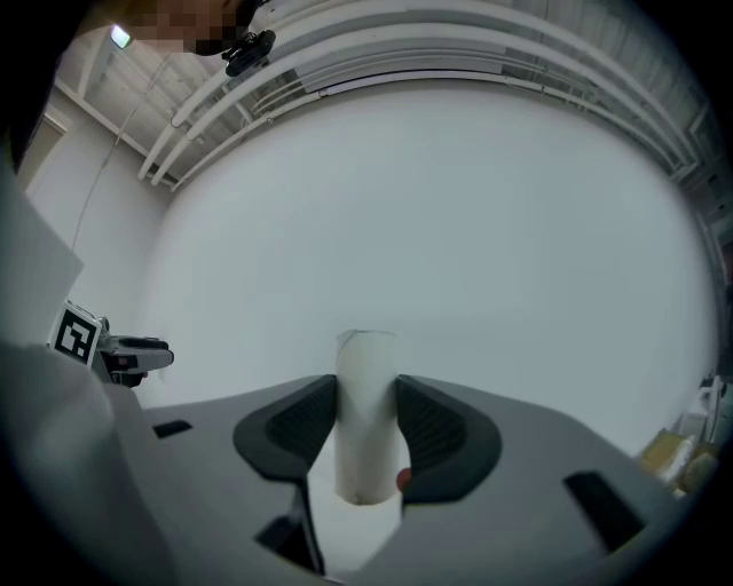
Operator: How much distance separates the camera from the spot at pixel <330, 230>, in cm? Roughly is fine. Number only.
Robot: 44
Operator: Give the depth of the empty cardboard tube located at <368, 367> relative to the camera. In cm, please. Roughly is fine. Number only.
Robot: 10
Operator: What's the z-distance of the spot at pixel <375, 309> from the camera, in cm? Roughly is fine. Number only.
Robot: 36
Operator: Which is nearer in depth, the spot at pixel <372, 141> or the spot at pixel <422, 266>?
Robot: spot at pixel <422, 266>
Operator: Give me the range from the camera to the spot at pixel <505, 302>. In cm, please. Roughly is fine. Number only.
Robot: 30
